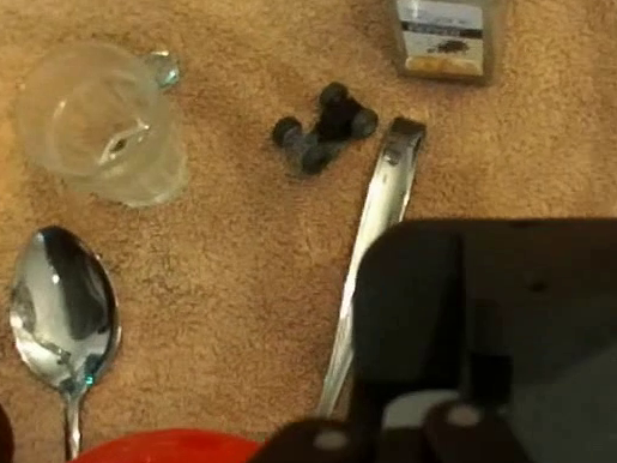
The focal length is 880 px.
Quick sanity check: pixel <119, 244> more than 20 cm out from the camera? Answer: Yes
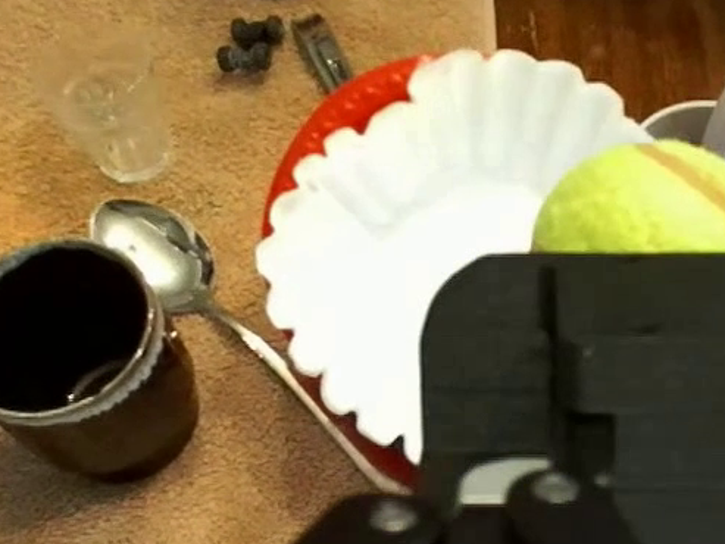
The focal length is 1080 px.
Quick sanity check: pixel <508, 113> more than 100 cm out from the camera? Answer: No
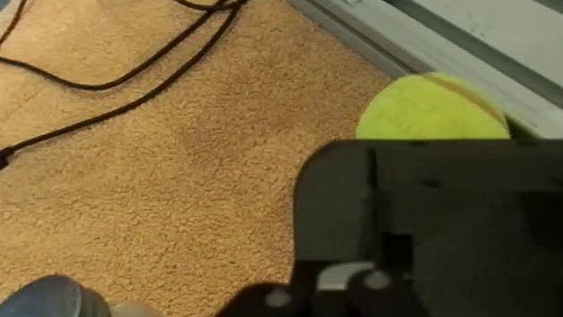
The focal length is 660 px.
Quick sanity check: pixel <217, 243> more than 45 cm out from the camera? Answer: No
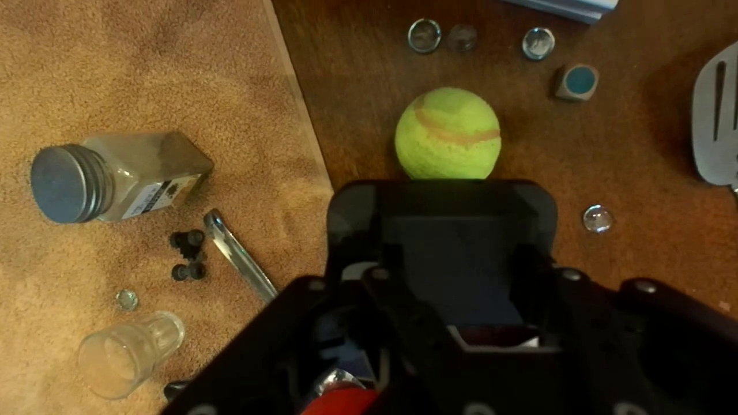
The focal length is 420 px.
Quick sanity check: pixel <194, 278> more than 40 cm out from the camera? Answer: No
